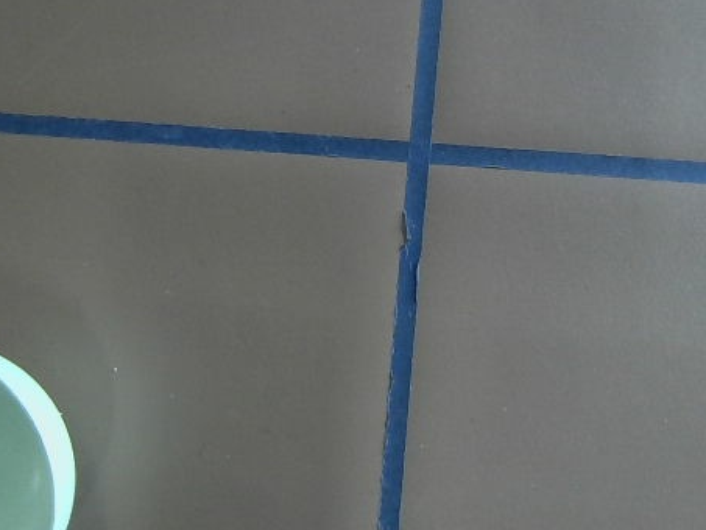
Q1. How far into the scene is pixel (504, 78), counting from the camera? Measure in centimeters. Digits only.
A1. 33.4

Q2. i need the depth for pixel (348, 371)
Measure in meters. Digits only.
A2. 0.347

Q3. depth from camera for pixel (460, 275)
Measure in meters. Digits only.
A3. 0.340

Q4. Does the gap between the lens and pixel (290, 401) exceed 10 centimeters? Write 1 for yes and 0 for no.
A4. 1

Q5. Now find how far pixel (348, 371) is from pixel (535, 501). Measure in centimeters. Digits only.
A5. 10.7

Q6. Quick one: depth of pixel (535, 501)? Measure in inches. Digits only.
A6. 13.5

